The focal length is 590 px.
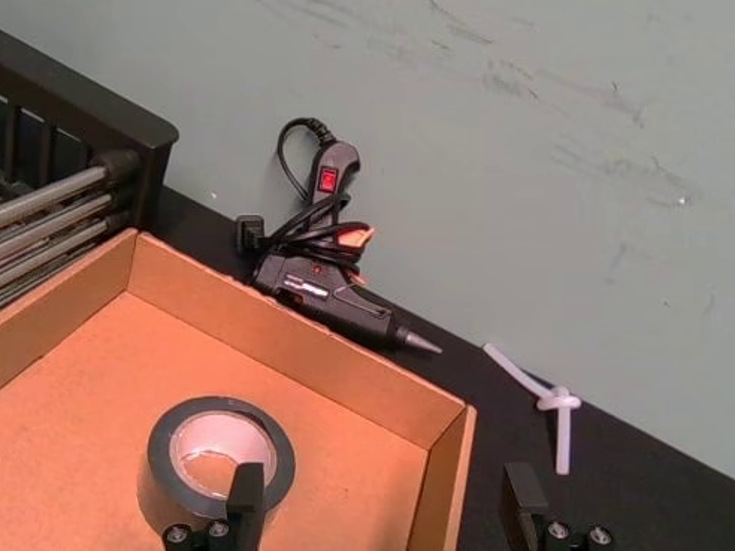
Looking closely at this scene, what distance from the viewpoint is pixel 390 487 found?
0.937 feet

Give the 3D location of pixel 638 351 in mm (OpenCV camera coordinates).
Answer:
(177, 50, 381)

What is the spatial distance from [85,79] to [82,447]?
0.622 ft

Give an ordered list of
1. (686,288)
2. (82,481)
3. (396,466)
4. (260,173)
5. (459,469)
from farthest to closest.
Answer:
(260,173)
(686,288)
(396,466)
(459,469)
(82,481)

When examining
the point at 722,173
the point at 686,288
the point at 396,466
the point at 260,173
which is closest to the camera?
the point at 396,466

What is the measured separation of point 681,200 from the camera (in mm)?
331

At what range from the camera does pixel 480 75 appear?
33.2 centimetres

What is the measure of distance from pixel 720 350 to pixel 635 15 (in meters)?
0.208

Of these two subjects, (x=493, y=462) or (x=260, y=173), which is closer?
(x=493, y=462)

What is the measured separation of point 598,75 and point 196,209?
27.1cm

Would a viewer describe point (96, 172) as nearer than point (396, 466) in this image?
Yes

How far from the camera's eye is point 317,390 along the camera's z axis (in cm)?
31.7

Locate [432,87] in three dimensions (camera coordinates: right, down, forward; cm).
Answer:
(3.7, -10.8, 34.2)

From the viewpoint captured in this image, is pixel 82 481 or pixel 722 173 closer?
pixel 82 481

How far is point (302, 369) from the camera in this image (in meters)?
0.314

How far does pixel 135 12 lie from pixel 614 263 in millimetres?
338

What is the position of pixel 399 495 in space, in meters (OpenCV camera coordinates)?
(0.016, 0.108, 0.284)

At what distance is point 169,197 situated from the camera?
0.419m

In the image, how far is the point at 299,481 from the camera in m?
0.268

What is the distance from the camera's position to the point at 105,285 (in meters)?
0.296

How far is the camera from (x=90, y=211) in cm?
27.2

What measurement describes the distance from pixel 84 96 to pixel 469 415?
250 mm
